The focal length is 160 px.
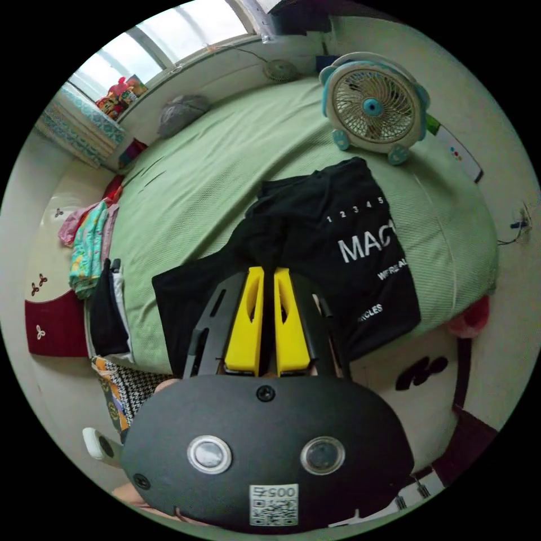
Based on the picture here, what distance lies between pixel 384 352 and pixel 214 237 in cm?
49.9

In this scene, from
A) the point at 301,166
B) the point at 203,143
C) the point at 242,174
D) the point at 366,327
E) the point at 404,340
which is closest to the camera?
the point at 366,327

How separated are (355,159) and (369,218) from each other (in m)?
0.128

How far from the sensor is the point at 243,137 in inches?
18.50

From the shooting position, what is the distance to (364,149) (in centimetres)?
31.3

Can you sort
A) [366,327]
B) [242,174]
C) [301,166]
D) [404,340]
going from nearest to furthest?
[366,327], [404,340], [301,166], [242,174]

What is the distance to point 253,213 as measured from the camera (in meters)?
0.290

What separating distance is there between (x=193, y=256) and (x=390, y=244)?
0.450 m

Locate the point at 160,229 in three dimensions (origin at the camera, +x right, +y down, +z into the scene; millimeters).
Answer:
(-397, -160, 468)

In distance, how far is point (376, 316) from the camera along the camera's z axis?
0.738 feet

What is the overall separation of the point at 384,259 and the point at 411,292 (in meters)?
0.082

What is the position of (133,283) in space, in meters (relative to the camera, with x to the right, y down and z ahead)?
(-0.531, 0.035, 0.463)

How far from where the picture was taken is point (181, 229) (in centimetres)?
44.2

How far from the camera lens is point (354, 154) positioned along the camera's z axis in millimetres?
333

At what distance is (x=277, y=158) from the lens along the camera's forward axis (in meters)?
0.358

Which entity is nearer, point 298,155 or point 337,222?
point 337,222

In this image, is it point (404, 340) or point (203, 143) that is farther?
point (203, 143)

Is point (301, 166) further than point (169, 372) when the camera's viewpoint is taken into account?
No

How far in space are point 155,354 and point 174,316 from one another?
0.207 m

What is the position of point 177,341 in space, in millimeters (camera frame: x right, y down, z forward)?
(-262, 184, 365)

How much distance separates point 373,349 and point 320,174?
34.4 centimetres

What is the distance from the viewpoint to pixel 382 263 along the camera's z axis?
23.5 cm

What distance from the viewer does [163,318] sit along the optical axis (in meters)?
0.388
